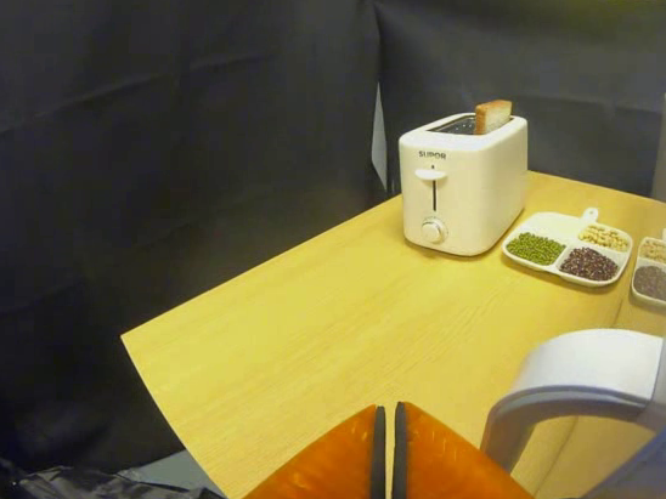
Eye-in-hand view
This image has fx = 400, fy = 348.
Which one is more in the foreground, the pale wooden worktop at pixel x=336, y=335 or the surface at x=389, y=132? pale wooden worktop at pixel x=336, y=335
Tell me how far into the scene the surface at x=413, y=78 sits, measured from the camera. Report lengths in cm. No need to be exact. 87
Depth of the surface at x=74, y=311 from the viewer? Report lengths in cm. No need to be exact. 67
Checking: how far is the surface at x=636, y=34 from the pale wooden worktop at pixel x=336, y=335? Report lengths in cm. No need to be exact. 77
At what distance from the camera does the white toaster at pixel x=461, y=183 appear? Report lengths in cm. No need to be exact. 42
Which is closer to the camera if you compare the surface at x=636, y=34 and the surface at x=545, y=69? surface at x=636, y=34
